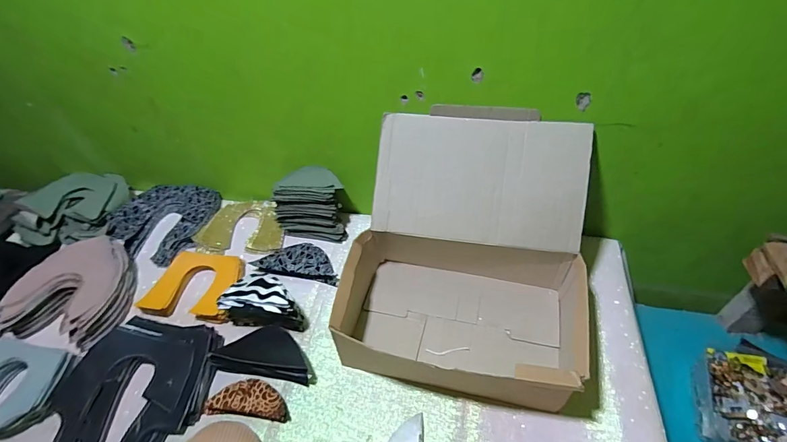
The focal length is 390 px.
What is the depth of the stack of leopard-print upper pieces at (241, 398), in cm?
55.4
